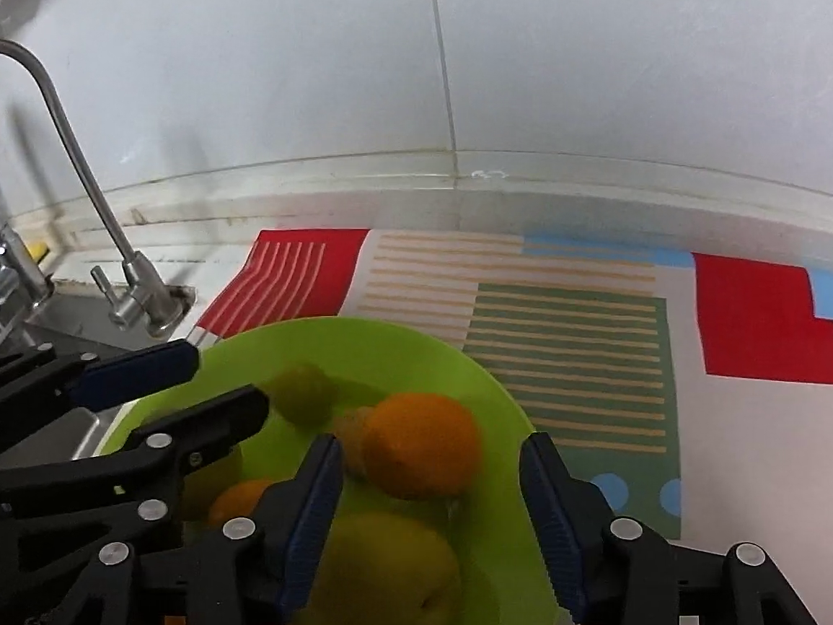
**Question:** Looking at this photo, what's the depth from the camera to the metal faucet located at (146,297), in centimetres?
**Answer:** Maybe 27.9 cm.

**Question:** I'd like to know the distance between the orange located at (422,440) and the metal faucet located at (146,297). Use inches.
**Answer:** I'd say 10.0 in.

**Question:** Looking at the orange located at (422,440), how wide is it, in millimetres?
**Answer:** Approximately 42 mm.

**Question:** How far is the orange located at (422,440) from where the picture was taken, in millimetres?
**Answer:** I'd say 143 mm.

